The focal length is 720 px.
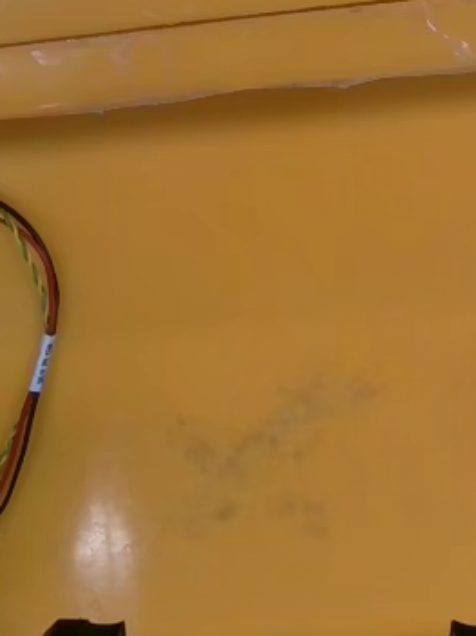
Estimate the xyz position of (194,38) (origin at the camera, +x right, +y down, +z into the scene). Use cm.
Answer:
(-1.0, -6.2, 15.8)

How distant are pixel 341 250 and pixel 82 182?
88 millimetres

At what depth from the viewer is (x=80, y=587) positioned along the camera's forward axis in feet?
0.991

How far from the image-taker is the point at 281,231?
0.238 meters

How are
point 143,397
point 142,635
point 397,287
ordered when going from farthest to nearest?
point 142,635
point 143,397
point 397,287

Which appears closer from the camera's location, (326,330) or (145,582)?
(326,330)

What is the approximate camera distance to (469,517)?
274 mm

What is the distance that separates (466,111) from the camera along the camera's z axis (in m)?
0.219

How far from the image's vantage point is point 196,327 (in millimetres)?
254

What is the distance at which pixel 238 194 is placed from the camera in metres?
0.235

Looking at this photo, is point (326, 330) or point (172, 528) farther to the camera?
point (172, 528)

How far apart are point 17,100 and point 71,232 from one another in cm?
8.1

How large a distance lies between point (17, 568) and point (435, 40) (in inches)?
10.13

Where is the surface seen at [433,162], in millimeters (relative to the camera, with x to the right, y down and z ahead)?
(63, -50, 225)

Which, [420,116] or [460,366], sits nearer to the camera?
[420,116]

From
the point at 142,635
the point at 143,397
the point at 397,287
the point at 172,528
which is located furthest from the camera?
the point at 142,635

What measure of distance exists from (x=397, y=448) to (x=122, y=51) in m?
0.174

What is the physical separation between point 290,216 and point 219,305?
0.040 meters

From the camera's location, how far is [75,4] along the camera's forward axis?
0.157 metres

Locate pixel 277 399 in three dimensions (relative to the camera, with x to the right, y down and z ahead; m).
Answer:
(0.015, 0.030, 0.262)

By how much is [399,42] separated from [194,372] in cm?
14.3

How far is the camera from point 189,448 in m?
0.273

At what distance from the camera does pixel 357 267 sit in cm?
24.0
